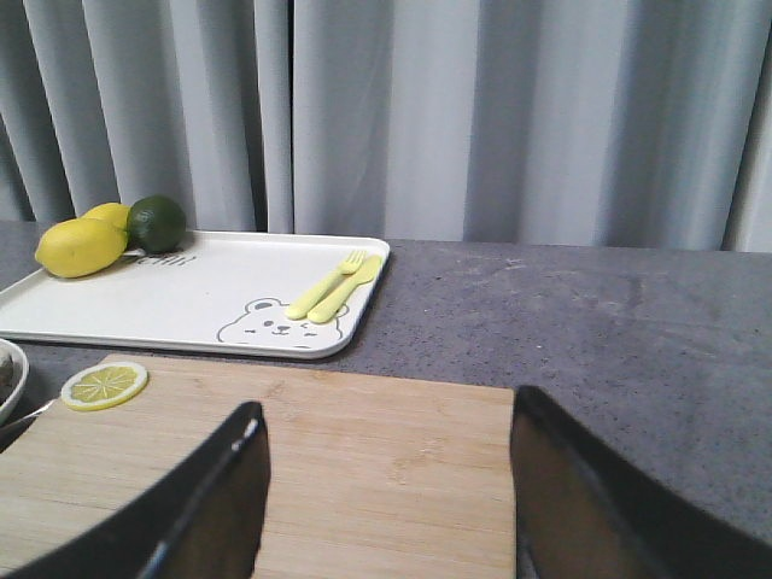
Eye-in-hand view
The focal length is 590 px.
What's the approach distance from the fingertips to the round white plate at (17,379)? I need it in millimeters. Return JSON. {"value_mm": 283}
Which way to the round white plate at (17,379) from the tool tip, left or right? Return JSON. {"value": "left"}
